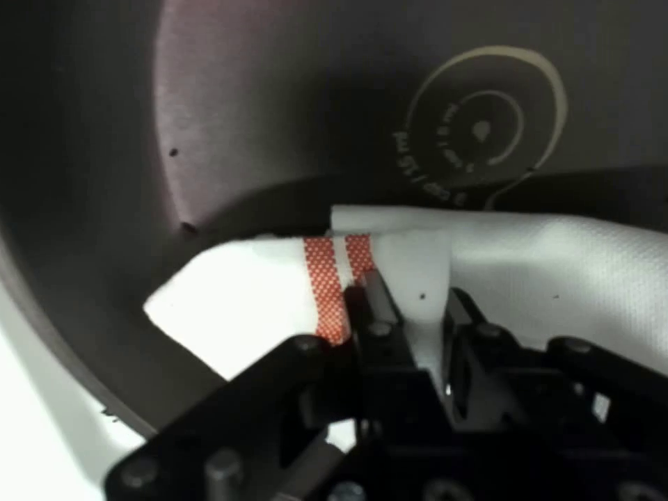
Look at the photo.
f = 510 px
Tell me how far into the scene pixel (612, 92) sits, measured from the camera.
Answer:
19.1 cm
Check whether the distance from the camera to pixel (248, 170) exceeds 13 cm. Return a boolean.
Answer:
True
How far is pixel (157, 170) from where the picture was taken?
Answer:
18.8 cm
